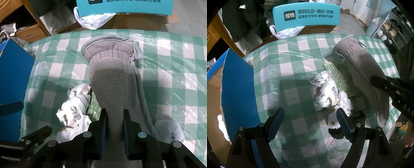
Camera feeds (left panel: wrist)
Prompt: which is deeper the green-checked tablecloth at <203, 83> or the long grey fleece mitten at <113, 83>
Response: green-checked tablecloth

Prompt: Please compare the spot at <149, 130> and the spot at <90, 89> and say which is nearer to the camera.
Response: spot at <149, 130>

Prompt: Is the spot at <111, 68> more in the foreground than the spot at <139, 63>? True or false?
Response: true

Prompt: What depth does the camera see the spot at <128, 49> at? (in meters)
Response: 0.145

Prompt: Estimate the camera's range to the spot at <129, 127>. (in meters)
Response: 0.089

Prompt: How far into the scene is the spot at <72, 97>, counting from the camera? (in meters)
Response: 0.186

